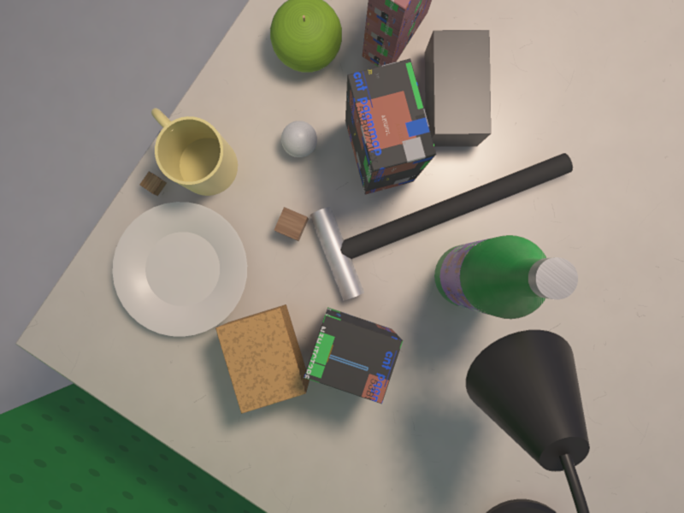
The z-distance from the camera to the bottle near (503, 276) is 489 mm.
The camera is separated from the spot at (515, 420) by 473 mm.
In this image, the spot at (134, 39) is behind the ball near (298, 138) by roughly 764 mm.
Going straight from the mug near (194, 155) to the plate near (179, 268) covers 139 mm.
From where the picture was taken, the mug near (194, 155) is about 717 mm away.
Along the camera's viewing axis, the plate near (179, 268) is 714 mm out.
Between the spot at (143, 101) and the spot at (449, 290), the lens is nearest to the spot at (449, 290).
